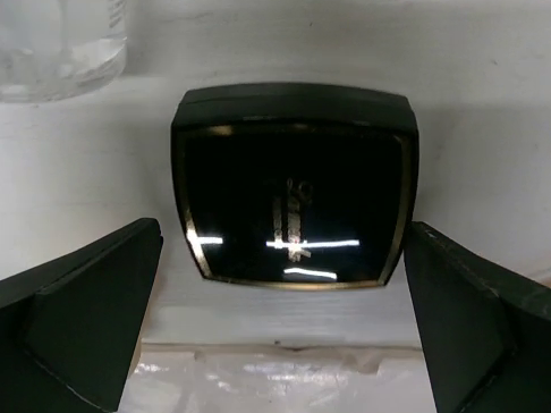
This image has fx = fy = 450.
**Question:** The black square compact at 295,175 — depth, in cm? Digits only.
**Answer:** 11.6

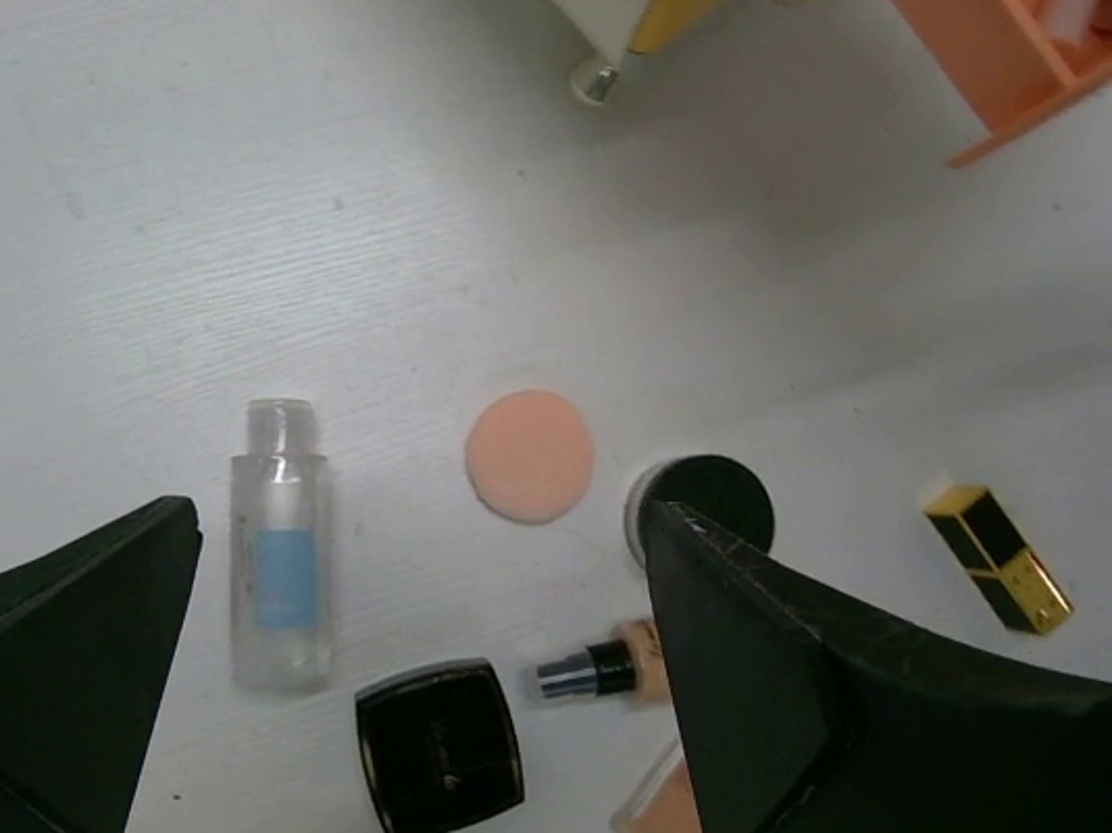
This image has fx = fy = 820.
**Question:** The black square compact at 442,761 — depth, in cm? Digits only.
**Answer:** 34.7

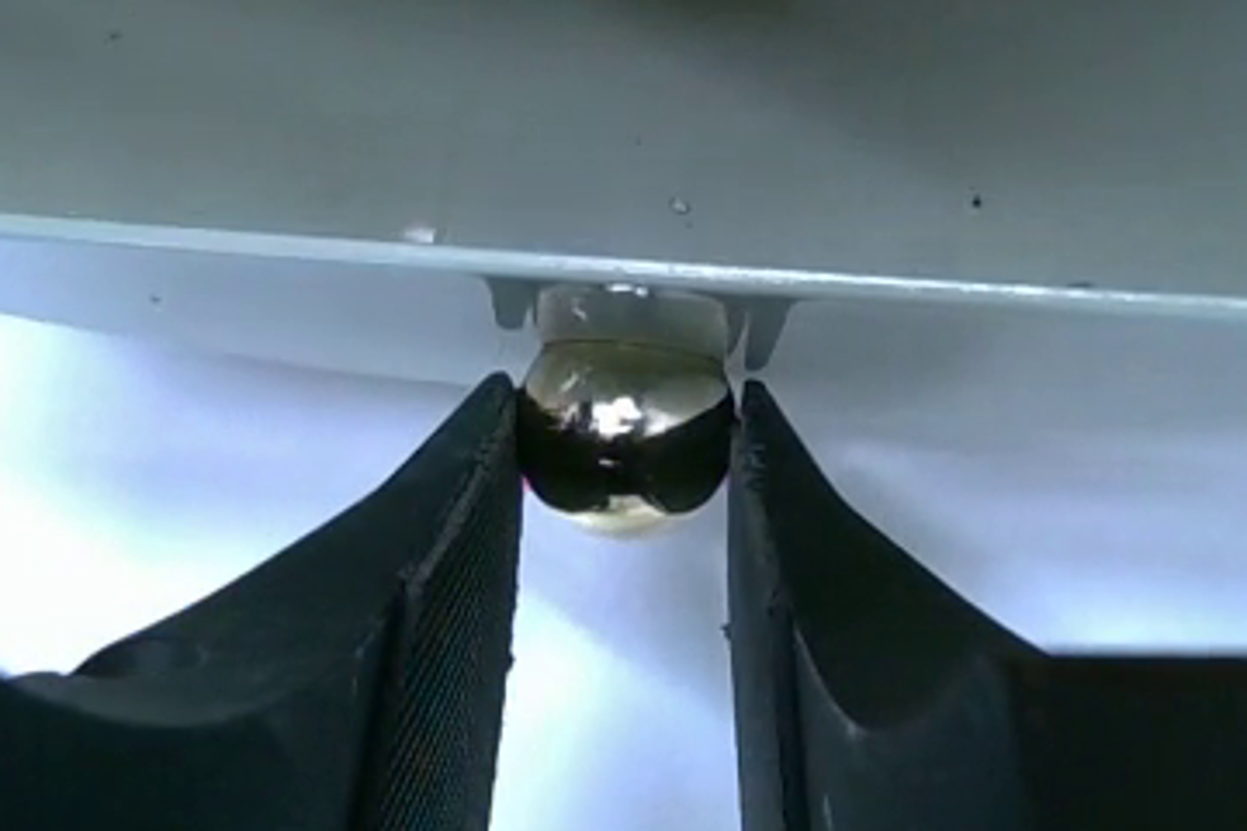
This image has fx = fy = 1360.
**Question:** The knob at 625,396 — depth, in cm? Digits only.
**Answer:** 12.8

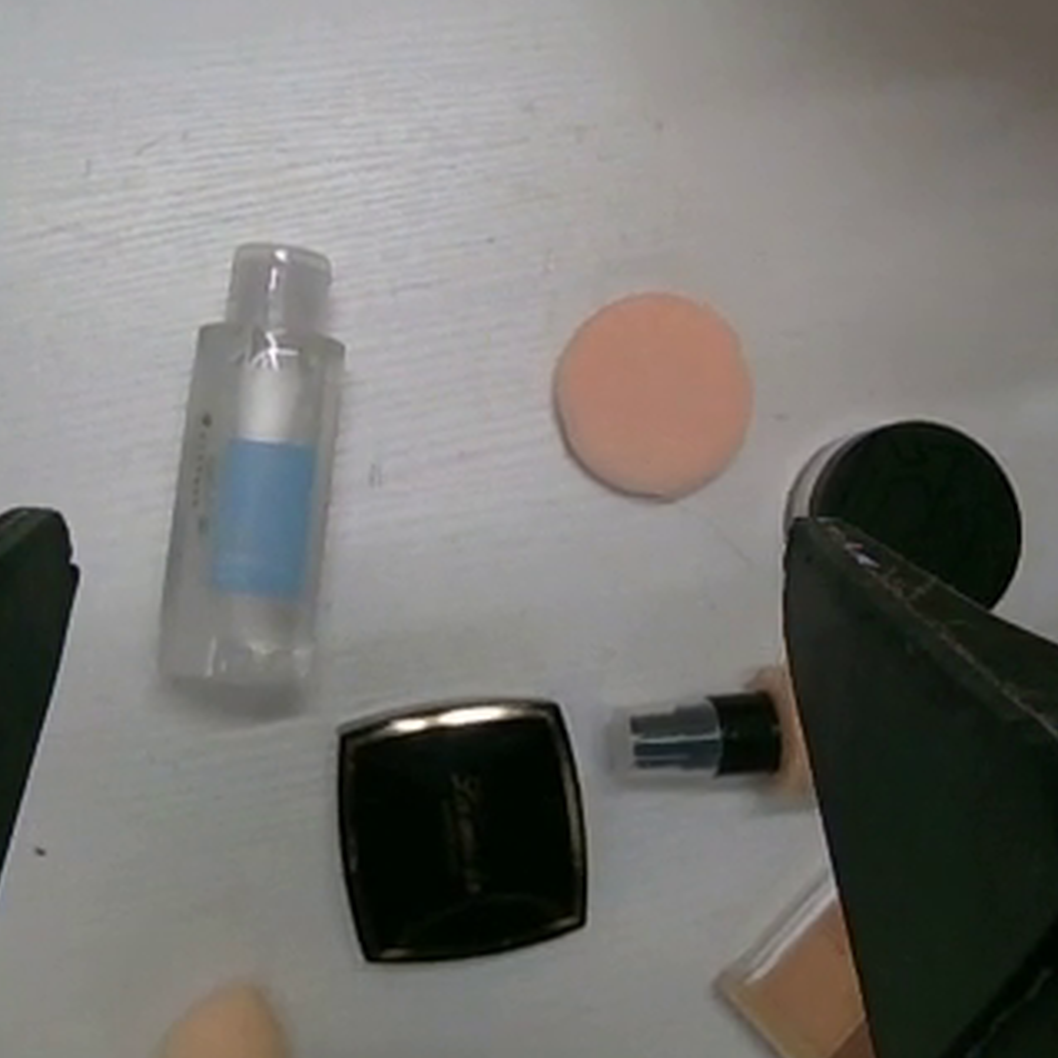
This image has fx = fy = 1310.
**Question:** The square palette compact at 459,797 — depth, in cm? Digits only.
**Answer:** 35.2

